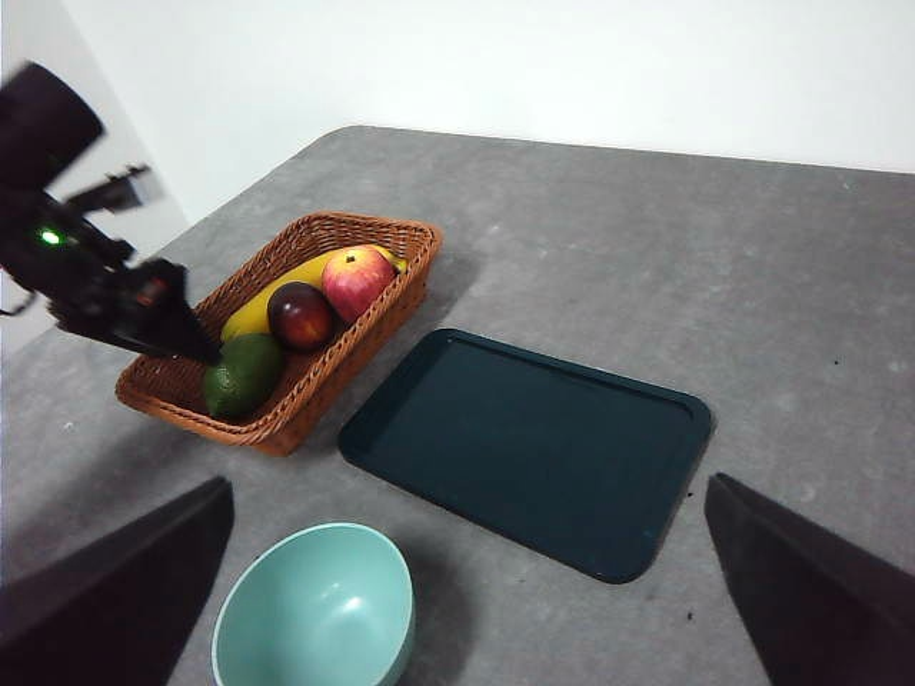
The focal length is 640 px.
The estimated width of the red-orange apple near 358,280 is 67 millimeters.
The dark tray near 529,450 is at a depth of 489 millimeters.
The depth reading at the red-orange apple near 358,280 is 590 millimeters.
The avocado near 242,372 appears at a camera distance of 558 millimeters.
